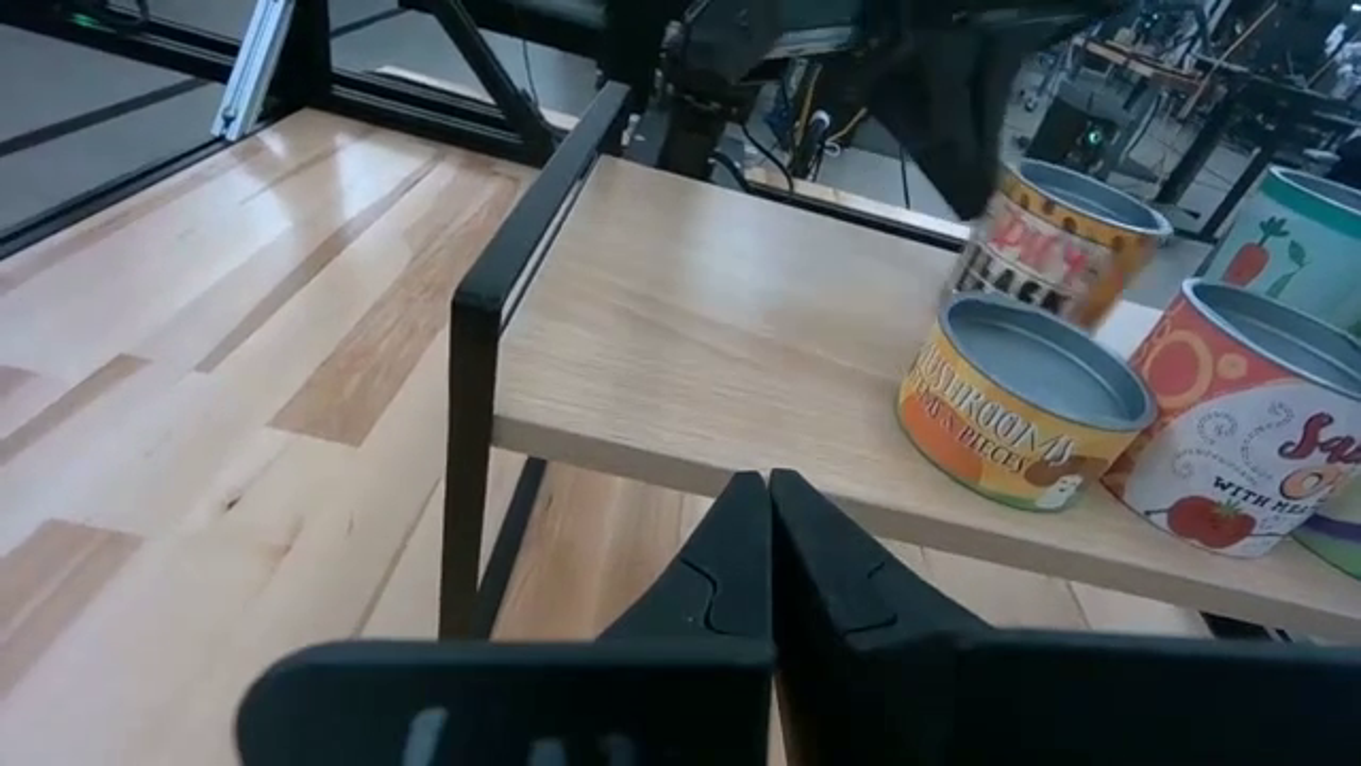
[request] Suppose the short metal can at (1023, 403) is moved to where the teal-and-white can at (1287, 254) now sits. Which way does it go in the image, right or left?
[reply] right
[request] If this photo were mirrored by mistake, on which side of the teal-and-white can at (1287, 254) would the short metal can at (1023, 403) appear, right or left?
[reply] right
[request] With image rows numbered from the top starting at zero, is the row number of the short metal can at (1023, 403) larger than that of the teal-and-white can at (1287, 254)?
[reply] yes
